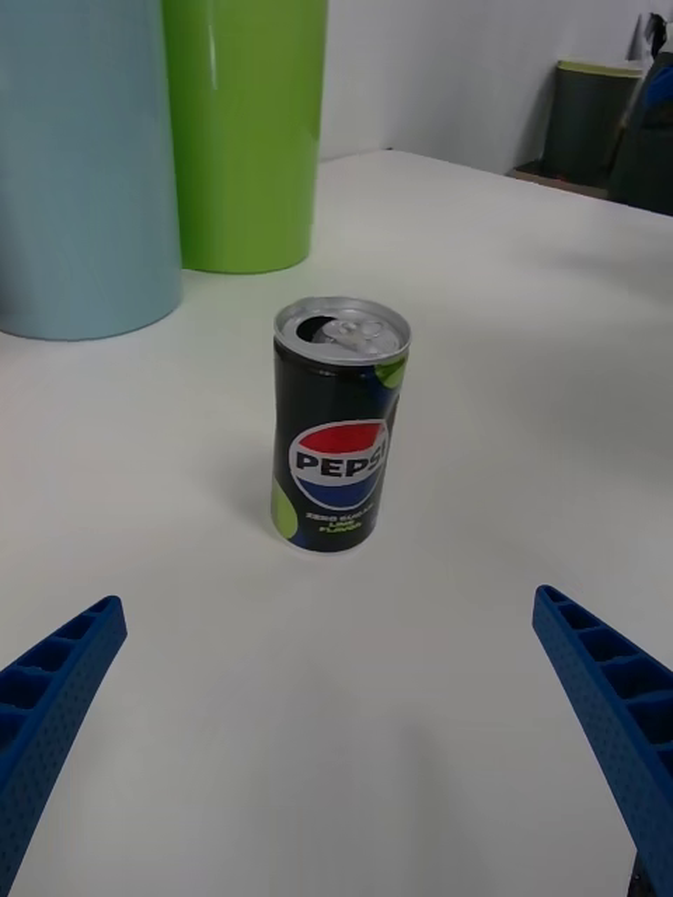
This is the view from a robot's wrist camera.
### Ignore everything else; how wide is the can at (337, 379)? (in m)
About 0.047 m across.

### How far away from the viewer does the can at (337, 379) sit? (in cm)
Roughly 19.3 cm.

